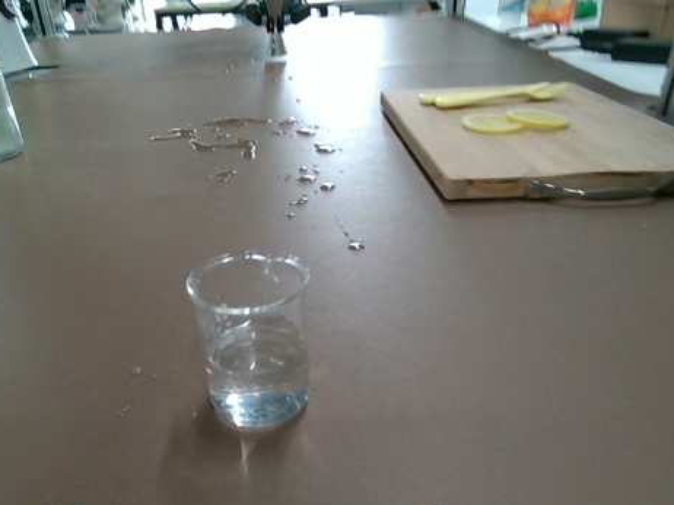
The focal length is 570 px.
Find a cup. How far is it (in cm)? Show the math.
Location: (260, 387)
Edge pixels: (202, 340), (304, 340)
Apparent span = 304 - 202 = 102 px
Actual span ≈ 4.4 cm
Depth = focal length · actual span / apparent span = 570 · 4.4 / 102 = 24.6 cm
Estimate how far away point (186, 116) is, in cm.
71.9
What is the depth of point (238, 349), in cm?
23.2
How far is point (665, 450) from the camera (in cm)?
21.7
